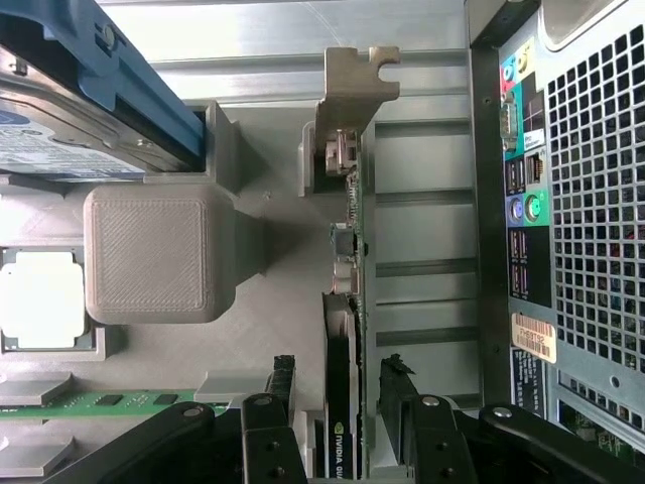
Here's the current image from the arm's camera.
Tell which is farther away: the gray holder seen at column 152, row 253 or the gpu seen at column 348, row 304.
the gpu

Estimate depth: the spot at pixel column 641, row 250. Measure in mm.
approx. 126 mm

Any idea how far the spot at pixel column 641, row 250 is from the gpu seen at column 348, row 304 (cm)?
approx. 9.9 cm

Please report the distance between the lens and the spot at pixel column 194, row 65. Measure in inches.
approx. 8.8 in

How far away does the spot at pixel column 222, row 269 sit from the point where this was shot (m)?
approx. 0.084 m

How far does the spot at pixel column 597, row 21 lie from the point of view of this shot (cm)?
approx. 14.1 cm

